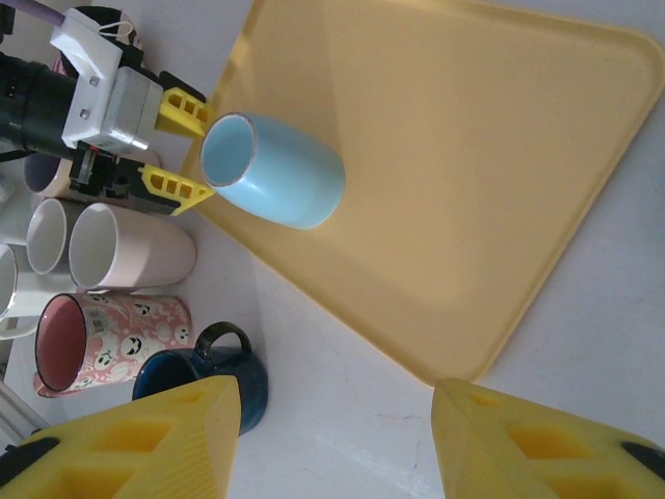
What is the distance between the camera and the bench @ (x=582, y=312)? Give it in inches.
around 10.3 in
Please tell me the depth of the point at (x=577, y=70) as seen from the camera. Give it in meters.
around 0.275 m
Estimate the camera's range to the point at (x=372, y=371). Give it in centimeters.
around 33.1 cm
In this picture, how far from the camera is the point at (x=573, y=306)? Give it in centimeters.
around 26.4 cm
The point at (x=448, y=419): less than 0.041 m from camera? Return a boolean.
false
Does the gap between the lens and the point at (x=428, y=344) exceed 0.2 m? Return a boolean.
true
